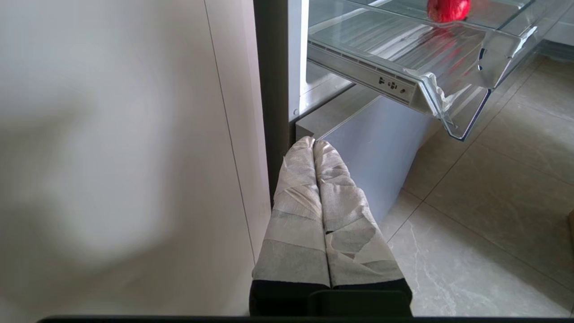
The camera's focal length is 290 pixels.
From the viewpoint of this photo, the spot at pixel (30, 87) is 9.8 inches away.
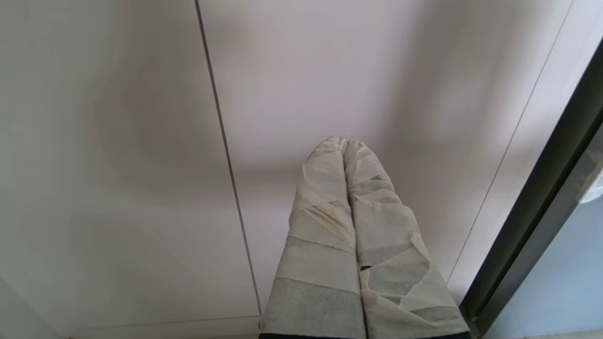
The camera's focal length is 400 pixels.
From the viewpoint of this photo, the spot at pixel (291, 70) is 21.0 inches away.
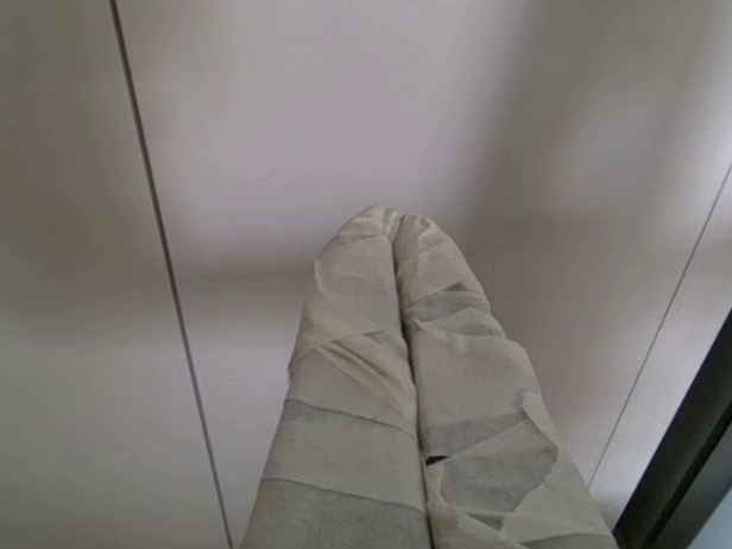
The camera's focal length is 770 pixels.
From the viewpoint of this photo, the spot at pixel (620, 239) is 27.4 inches away.
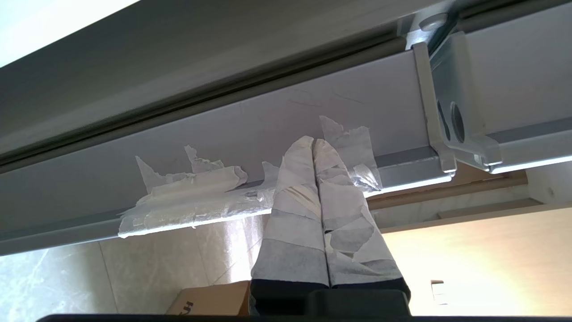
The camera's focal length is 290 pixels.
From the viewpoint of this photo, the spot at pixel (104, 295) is 46.4 inches away.
